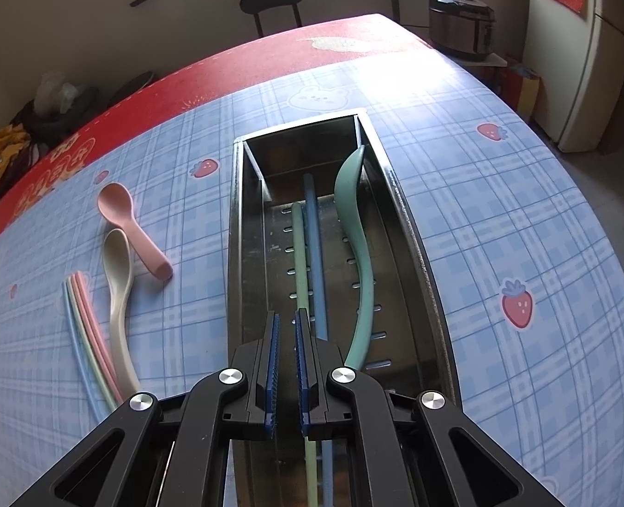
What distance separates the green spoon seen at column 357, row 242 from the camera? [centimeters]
roughly 15.8 cm
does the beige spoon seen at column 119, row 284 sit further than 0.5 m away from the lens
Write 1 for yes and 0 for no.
0
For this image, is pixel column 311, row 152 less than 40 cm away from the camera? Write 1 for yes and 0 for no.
1
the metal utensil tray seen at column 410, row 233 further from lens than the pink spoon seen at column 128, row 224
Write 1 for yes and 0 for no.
0
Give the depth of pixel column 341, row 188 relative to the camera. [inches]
roughly 6.6 in
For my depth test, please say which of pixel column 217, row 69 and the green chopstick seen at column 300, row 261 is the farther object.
pixel column 217, row 69
